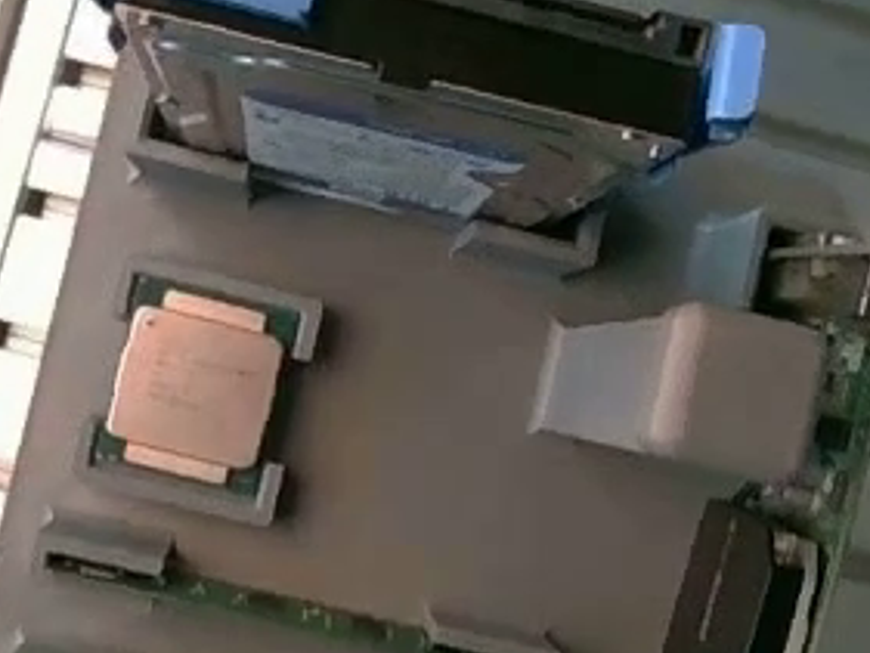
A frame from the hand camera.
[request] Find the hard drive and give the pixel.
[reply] 422,85
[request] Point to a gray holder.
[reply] 422,484
